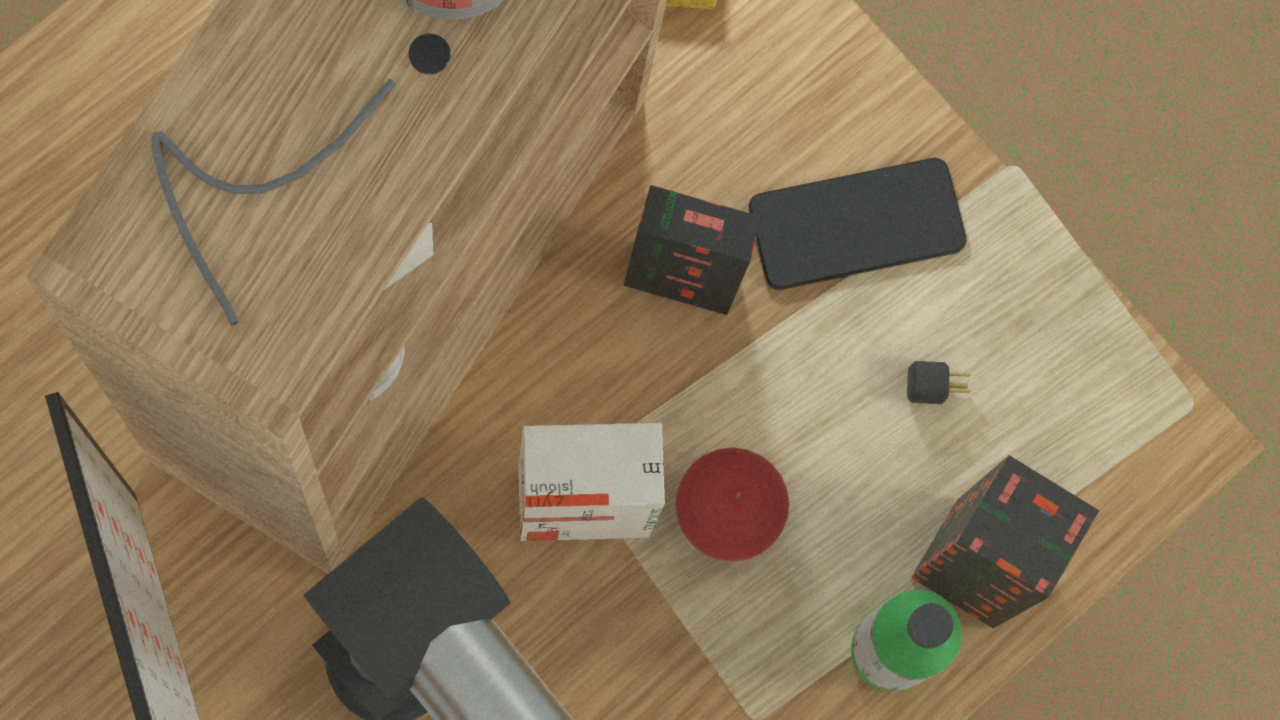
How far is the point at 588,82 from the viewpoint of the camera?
1874 millimetres

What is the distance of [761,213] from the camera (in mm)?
2067

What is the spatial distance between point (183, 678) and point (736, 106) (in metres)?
0.625

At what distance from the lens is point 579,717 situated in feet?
6.523

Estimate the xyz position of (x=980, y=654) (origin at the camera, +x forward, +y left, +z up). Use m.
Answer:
(2.017, -0.256, -0.222)

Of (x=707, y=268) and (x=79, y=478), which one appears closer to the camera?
(x=79, y=478)

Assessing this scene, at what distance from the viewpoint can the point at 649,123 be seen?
2.086 metres

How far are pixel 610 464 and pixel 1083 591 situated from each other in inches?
16.17

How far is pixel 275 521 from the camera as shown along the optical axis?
186.4 centimetres

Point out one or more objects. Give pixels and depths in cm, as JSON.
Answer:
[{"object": "phone", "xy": [858, 223], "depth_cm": 207.1}]

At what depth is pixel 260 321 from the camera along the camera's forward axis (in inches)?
56.40

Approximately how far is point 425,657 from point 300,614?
0.670m

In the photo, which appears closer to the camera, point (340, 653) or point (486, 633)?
point (486, 633)

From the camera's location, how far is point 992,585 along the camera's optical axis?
1.892m

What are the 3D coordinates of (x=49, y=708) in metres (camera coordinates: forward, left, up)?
(1.964, 0.433, -0.256)

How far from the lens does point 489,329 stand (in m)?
2.029

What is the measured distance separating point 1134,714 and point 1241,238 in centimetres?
51.4

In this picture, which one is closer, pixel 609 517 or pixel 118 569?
pixel 118 569
